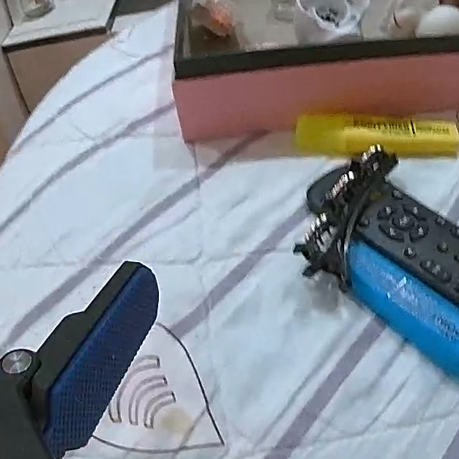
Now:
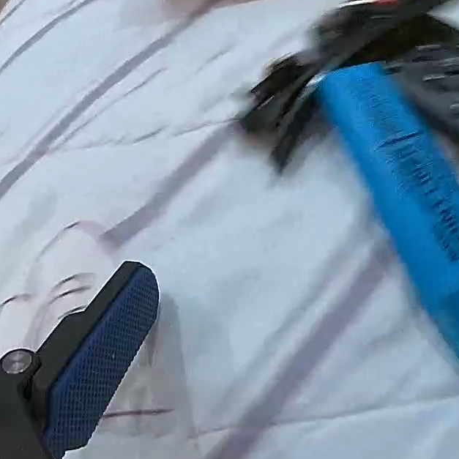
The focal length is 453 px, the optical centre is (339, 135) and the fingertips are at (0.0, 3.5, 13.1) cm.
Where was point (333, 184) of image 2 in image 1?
[328, 296]
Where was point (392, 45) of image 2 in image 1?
[365, 207]
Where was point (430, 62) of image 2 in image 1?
[389, 220]
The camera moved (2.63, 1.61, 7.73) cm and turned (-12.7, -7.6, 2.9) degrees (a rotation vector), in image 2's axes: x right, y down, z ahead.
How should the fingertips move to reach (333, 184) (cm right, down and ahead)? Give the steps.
In image 1: (328, 296)
Lens distortion: small
With the camera's turn undone = (328, 296) rotated by (12.7, 7.6, -2.9) degrees = (393, 189)
Shift in x = 393 − 333 = 60 px
Pixels from centre = 393 − 339 = 54 px
Depth = (focal length × move right − pixels from centre × move ahead) ÷ shift = (453 × 2.63 − 54 × 7.73) ÷ 60 = (1191.39 − 417.42) ÷ 60 = 773.97 ÷ 60 = 12.9 cm
Right of the camera = (x − centre x) × depth ÷ focal length = (333 − 339) × 12.9 ÷ 453 = -0.2 cm
Down from the camera = (y − centre y) × depth ÷ focal length = (184 − 135) × 12.9 ÷ 453 = 1.4 cm
Offset = (right, down, depth) − fingertips = (-0.2, 1.4, 12.9) − (0.0, 3.5, 13.1) = (-0.2, -2.1, -0.2) cm
If I closed now, would that point be between the fingertips? no
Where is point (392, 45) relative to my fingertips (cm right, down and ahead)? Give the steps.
In image 1: (365, 207)
Lens distortion: small
With the camera's turn undone = (365, 207) rotated by (12.7, 7.6, -2.9) degrees = (427, 103)
Shift in y = 103 − 45 = 58 px
Pixels from centre = 103 − 135 = -32 px
Depth = (focal length × move down − pixels from centre × move ahead) ÷ shift = (453 × 1.61 − (-32) × 7.73) ÷ 58 = (729.33 − (-247.36)) ÷ 58 = 976.69 ÷ 58 = 16.8 cm
Right of the camera = (x − centre x) × depth ÷ focal length = (392 − 339) × 16.8 ÷ 453 = 2.0 cm
Down from the camera = (y − centre y) × depth ÷ focal length = (45 − 135) × 16.8 ÷ 453 = -3.3 cm
Offset = (right, down, depth) − fingertips = (2.0, -3.3, 16.8) − (0.0, 3.5, 13.1) = (2.0, -6.8, 3.7) cm
If I closed now, would that point be between the fingertips? no
